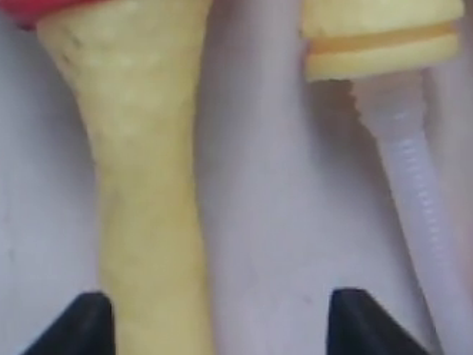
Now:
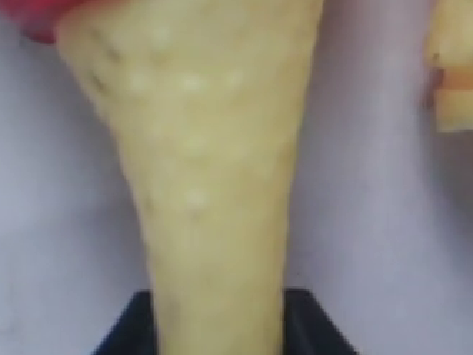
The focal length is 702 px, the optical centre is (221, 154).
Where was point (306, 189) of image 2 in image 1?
[219, 122]
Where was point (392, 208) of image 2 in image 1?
[277, 135]
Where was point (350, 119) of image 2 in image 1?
[249, 73]
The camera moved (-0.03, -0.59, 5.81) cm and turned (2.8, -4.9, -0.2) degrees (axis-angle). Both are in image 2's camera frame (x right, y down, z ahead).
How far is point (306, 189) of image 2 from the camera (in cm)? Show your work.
Same point in image 1: (219, 122)
Lens distortion: small
Corrected for the turn = (219, 122) rotated by (-2.8, 4.9, 0.2) degrees = (279, 156)
Parallax in y = 156 − 189 = -33 px
Pixels from centre = 156 − 154 = 2 px
Depth = (focal length × move down − pixels from centre × move ahead) ÷ parallax = (702 × (-0.59) − 2 × 5.81) ÷ (-33) = (-414.18 − 11.62) ÷ (-33) = -425.8 ÷ (-33) = 12.9 cm
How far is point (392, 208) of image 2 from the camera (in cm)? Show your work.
Same point in image 1: (277, 135)
Lens distortion: small
Corrected for the turn = (277, 135) rotated by (-2.8, 4.9, 0.2) degrees = (338, 170)
Parallax in x = 338 − 392 = -54 px
Pixels from centre = 338 − 221 = 117 px
Depth = (focal length × move right − pixels from centre × move ahead) ÷ parallax = (702 × (-0.03) − 117 × 5.81) ÷ (-54) = (-21.06 − 679.77) ÷ (-54) = -700.83 ÷ (-54) = 13.0 cm
